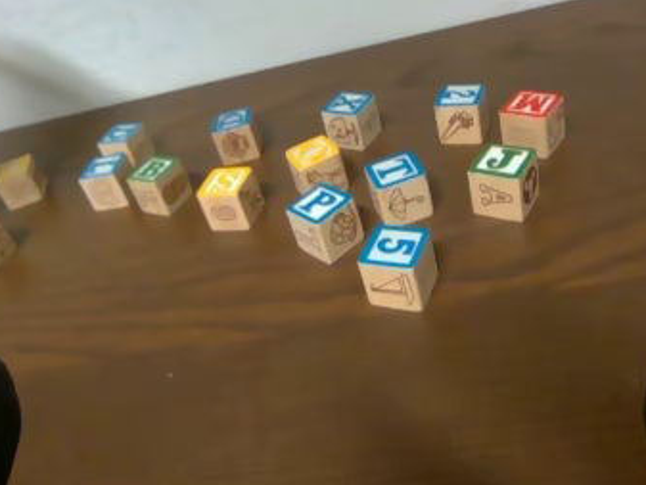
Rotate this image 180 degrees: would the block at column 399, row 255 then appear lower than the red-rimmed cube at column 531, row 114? No.
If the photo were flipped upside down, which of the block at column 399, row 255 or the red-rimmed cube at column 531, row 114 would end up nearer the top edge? The block.
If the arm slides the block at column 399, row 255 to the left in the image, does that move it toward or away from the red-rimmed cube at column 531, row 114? Away from.
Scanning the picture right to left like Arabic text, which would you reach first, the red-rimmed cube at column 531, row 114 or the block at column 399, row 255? The red-rimmed cube.
